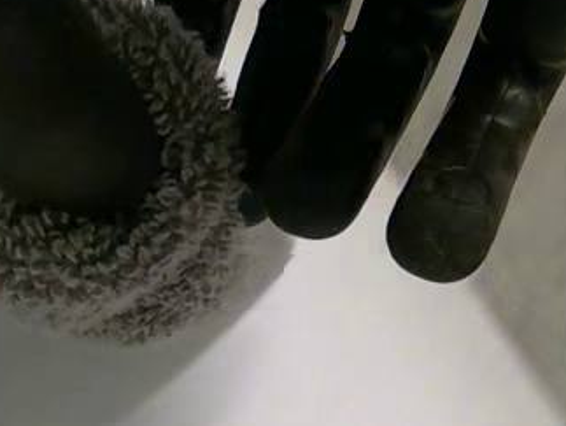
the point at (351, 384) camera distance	390 millimetres
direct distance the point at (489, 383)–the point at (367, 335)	171 millimetres
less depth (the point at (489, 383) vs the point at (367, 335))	the point at (367, 335)
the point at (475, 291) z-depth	657 millimetres
